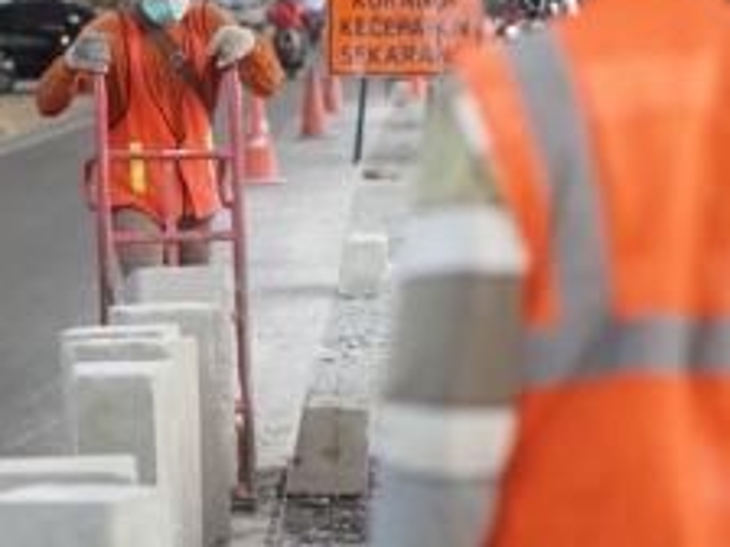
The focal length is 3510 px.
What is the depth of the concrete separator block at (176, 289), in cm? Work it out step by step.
Endpoints: (124, 280), (233, 293)
Physical size ≈ 31.6 cm
Apparent size = √((233 - 124)² + (293 - 280)²) = 110 px
Depth = focal length × physical size / apparent size = 3510 × 31.6 / 110 = 1008.3 cm
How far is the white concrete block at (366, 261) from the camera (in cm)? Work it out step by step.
Endpoints: (364, 232), (364, 297)
Physical size ≈ 30.0 cm
Apparent size = 297 - 232 = 65 px
Depth = focal length × physical size / apparent size = 3510 × 30.0 / 65 = 1620.0 cm
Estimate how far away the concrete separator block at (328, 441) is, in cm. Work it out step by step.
Endpoints: (328, 398), (328, 496)
Physical size ≈ 28.7 cm
Apparent size = 496 - 398 = 98 px
Depth = focal length × physical size / apparent size = 3510 × 28.7 / 98 = 1027.9 cm
